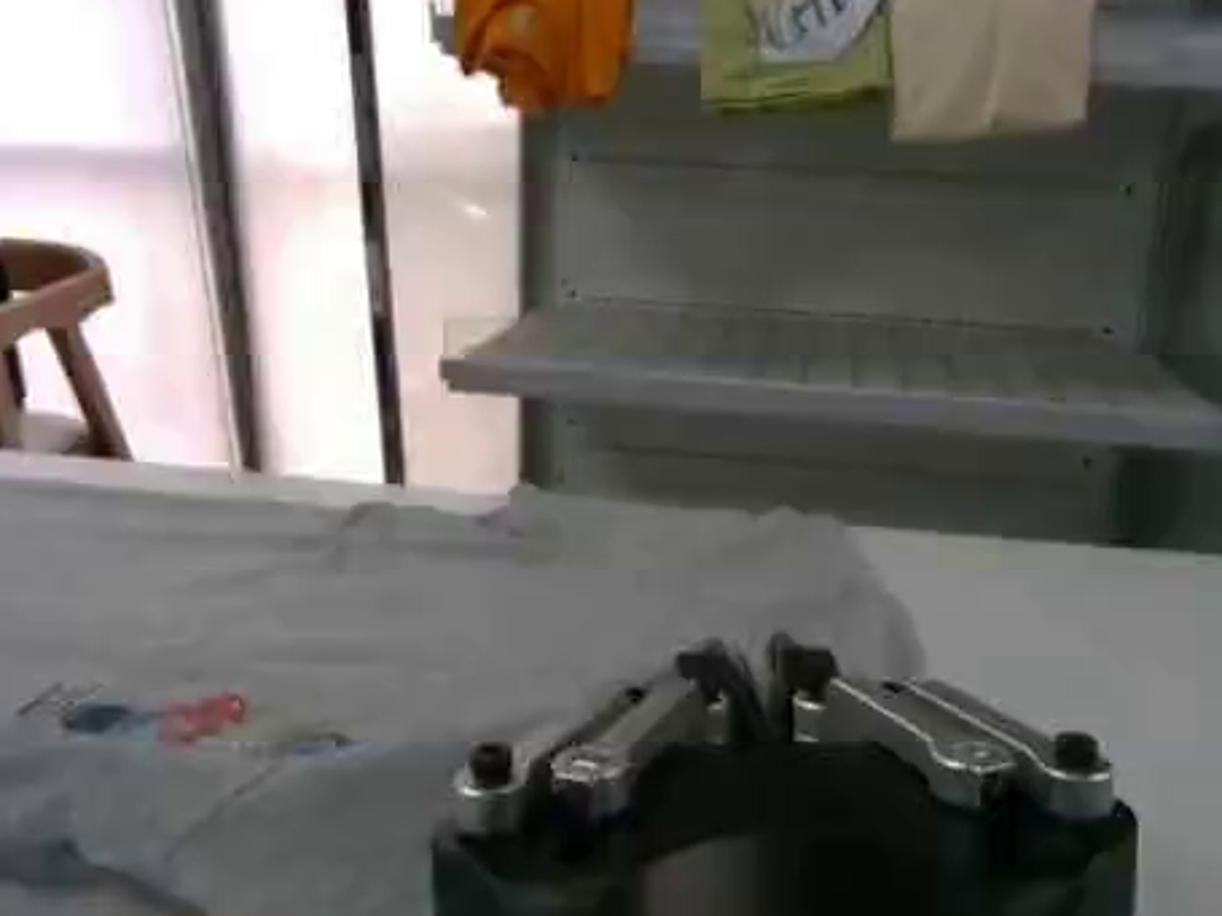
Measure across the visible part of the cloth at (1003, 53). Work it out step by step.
Actual span ≈ 18.9 cm
Opposite edges: (893, 53), (1089, 53)
Span in pixels = 1089 - 893 = 196 px
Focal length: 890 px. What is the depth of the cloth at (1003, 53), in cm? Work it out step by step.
Depth = focal length × actual span / span in pixels = 890 × 18.9 / 196 = 85.8 cm
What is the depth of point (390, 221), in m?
1.594
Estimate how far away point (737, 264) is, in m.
1.328
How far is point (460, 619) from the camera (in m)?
0.369
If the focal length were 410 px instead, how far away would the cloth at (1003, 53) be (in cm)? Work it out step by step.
Depth = focal length × actual span / span in pixels = 410 × 18.9 / 196 = 39.5 cm
